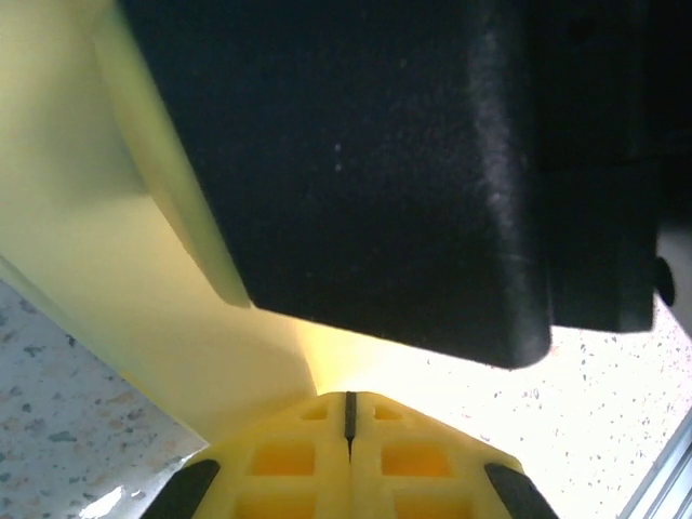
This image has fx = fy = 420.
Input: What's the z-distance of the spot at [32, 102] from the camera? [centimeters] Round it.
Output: It's about 7 centimeters away.
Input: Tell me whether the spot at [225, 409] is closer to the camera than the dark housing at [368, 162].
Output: no
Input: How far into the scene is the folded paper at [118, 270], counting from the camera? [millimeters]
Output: It's about 78 millimeters away.
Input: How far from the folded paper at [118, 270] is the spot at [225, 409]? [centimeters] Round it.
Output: 4 centimeters
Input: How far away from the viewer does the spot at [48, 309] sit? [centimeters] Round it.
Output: Roughly 8 centimeters.
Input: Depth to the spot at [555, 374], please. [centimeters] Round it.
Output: Roughly 15 centimeters.
